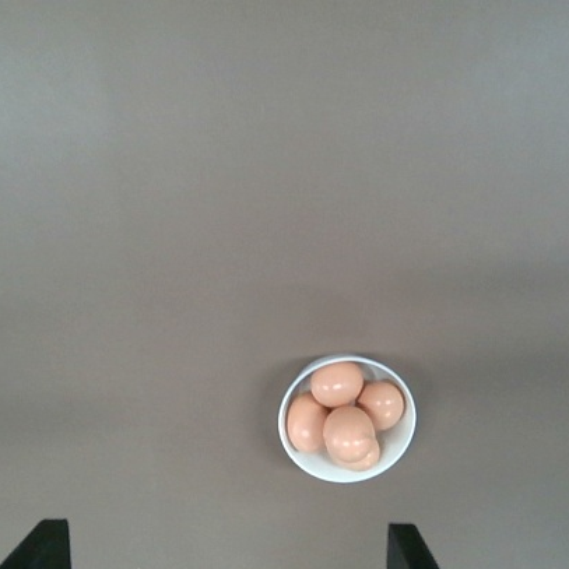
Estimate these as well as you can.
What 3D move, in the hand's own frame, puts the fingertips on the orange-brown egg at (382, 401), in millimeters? 111 mm to the right, 30 mm down and 299 mm forward
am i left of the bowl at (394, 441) yes
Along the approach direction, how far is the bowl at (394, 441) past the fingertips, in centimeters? 31.3 cm
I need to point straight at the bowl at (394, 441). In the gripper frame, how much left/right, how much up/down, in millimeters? 126 mm to the right and 69 mm down
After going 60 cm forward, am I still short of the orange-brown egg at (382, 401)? no
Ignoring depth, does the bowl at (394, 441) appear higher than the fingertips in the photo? yes
